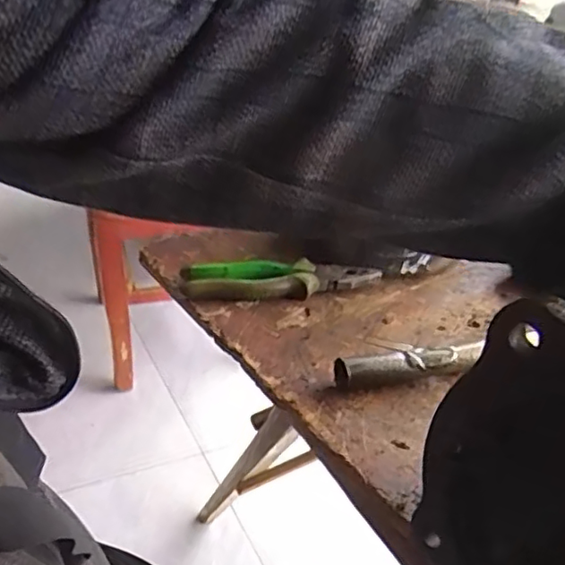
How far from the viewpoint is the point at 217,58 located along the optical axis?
283 millimetres

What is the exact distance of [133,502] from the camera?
1.108 m

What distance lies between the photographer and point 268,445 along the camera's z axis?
799 mm

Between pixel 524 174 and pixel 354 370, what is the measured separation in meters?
0.241

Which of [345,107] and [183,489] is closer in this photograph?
[345,107]

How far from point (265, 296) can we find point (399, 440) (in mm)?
208

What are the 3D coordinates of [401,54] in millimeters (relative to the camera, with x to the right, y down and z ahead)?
(48, -90, 286)

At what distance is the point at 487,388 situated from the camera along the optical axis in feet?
0.981

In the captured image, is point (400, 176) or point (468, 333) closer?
point (400, 176)

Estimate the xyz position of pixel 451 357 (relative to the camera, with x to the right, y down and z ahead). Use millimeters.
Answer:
(139, 66, 518)

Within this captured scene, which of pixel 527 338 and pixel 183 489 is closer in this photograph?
pixel 527 338

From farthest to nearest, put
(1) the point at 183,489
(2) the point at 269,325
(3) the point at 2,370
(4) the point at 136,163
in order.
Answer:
(1) the point at 183,489 > (2) the point at 269,325 > (4) the point at 136,163 > (3) the point at 2,370

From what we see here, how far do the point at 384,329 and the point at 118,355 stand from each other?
0.861 meters

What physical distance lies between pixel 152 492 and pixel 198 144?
97.6 centimetres

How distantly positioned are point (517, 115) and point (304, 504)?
88.7 centimetres

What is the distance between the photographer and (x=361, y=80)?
28.7 cm

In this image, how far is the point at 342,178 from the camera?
0.303 meters

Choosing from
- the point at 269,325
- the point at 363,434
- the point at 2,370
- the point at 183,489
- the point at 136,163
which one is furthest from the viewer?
the point at 183,489

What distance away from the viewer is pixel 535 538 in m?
0.297

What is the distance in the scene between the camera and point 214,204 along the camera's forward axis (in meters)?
0.317

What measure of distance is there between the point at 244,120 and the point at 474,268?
45.2 cm

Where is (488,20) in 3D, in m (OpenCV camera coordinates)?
(0.087, -0.107, 0.303)

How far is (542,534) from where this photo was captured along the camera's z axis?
294mm
